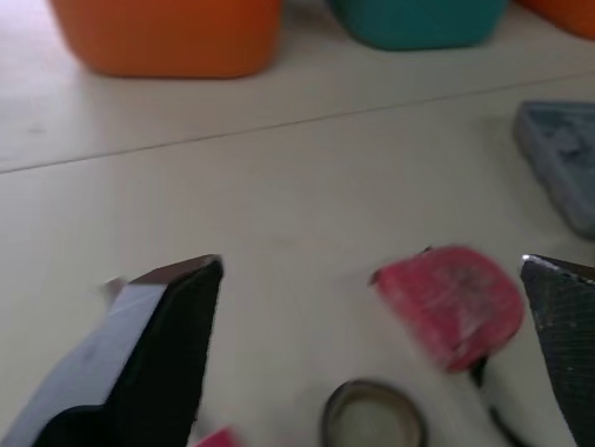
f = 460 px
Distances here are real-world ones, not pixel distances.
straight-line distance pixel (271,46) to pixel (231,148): 97 millimeters.
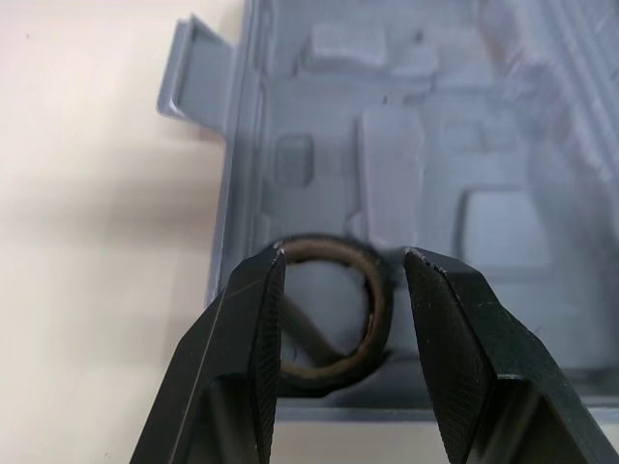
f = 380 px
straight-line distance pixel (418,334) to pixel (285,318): 36 millimeters.
